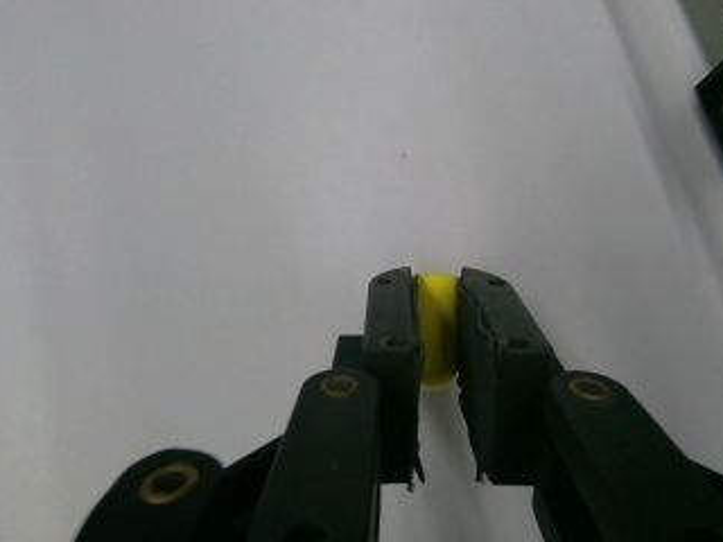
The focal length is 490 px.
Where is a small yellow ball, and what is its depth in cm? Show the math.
Position in the image: (434, 333)
Edges: (437, 274), (437, 389)
Apparent size = 389 − 274 = 115 px
Real size ≈ 2.3 cm
Depth = focal length × real size / apparent size = 490 × 2.3 / 115 = 9.8 cm
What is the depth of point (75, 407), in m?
0.127
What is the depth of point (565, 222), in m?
0.127
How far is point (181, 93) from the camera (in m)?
0.141
